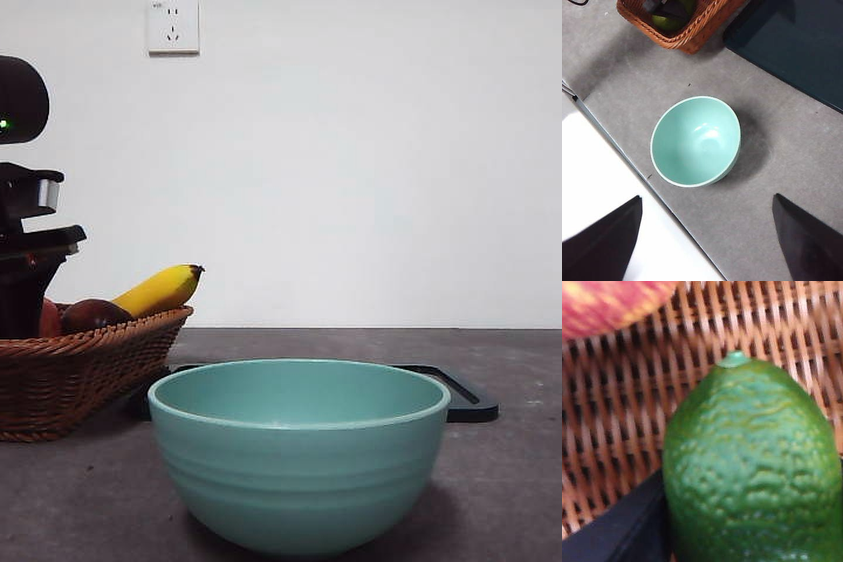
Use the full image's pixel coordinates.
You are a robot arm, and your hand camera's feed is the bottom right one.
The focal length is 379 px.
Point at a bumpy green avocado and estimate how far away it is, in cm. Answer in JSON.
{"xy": [755, 477], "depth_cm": 8.3}
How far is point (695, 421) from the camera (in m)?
0.092
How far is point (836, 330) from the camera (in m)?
0.146
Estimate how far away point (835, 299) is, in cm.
14.7
